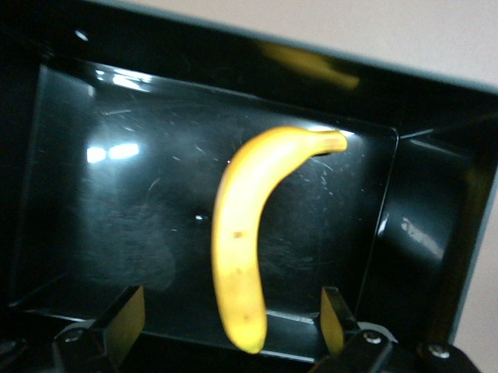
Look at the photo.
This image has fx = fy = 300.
Prompt: Could you tell me the side and height adjustment to line the gripper up with the banana at <270, 155>? Report lengths in centimeters.
Response: right: 2.4cm; up: 8.2cm

Prompt: How far away along the pointing direction is the banana at <270, 155> from the gripper fingertips? Report lengths in centimeters.
Response: 6.0cm

